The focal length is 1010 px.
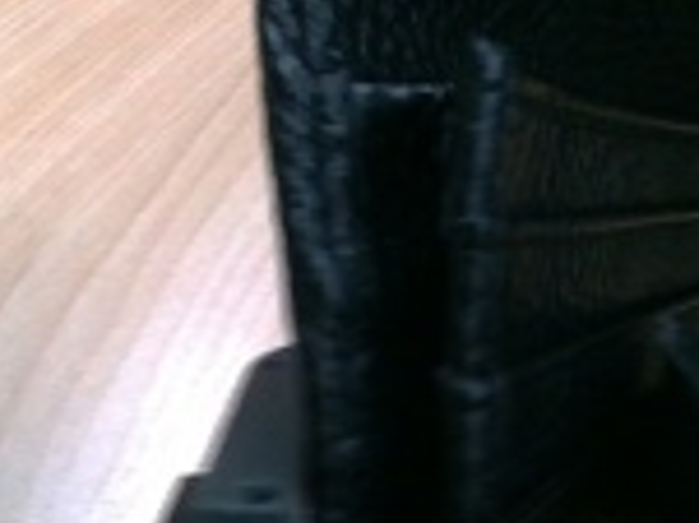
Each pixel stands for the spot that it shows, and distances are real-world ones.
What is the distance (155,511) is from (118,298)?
0.176ft

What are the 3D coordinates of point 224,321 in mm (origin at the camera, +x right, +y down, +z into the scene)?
(-29, 15, 240)

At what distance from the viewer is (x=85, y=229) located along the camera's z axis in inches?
9.67

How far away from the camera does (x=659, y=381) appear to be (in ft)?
0.311

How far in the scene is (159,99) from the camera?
0.276 m

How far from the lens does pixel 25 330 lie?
0.226 metres

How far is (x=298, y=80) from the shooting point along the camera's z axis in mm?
72

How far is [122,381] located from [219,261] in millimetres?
41

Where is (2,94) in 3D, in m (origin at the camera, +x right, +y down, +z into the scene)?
(-0.088, -0.042, 0.264)

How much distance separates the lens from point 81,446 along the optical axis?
0.213 meters

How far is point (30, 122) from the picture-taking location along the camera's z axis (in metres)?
0.261

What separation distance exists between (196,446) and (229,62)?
12.0 cm

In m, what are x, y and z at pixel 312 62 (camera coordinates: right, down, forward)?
(-0.002, -0.014, 0.072)

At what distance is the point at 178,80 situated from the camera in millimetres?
282

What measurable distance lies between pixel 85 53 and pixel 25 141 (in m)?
0.036

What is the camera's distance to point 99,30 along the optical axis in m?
0.286
